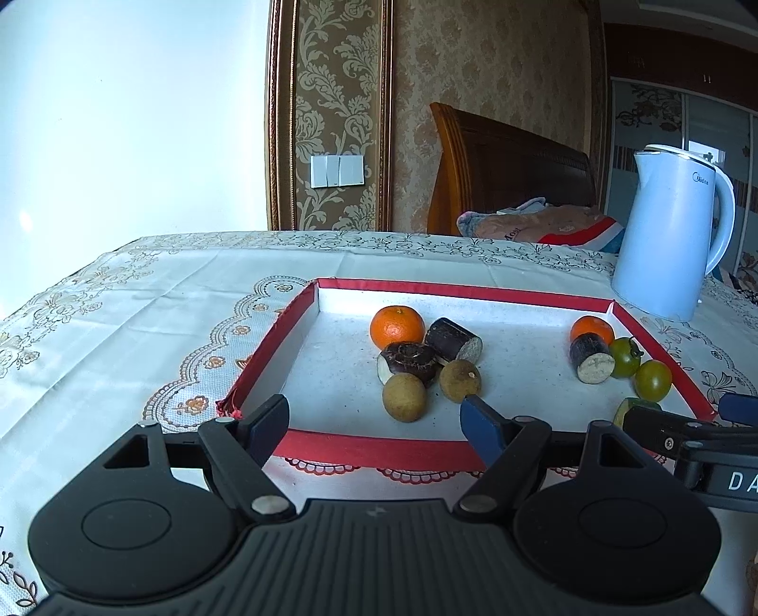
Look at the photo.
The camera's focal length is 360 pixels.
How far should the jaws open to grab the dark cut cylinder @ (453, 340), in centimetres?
Around 3 cm, I'd say.

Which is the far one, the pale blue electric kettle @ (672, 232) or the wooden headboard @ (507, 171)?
It would be the wooden headboard.

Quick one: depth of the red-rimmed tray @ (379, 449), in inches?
Somewhere near 7 in.

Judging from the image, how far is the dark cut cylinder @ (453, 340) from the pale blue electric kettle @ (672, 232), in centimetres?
approx 37 cm

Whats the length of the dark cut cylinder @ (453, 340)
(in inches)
Best guess, 2 in.

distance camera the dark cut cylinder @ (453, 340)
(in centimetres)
Roughly 25 cm from the viewpoint.

